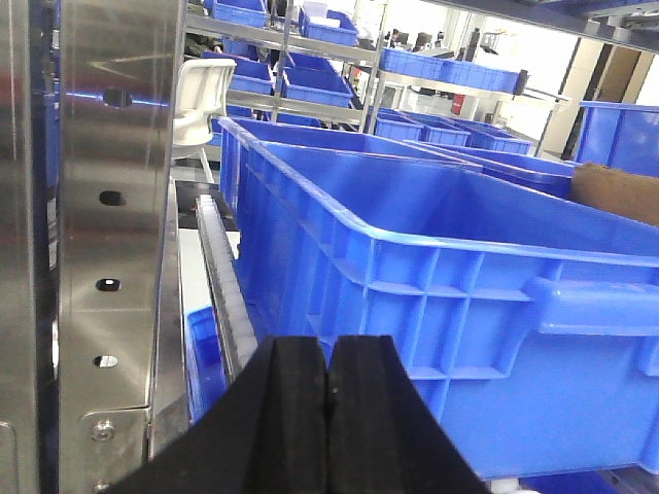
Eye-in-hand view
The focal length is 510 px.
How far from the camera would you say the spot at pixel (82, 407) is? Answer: 26.1 cm
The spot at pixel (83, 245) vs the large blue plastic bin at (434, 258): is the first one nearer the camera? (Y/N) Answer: Y
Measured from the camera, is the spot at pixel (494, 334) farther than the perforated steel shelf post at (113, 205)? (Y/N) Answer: Y
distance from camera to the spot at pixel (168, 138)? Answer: 23.5 cm
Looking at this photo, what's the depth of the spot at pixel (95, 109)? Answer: 22.1 cm
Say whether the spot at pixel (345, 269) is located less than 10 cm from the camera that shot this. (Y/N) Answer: N
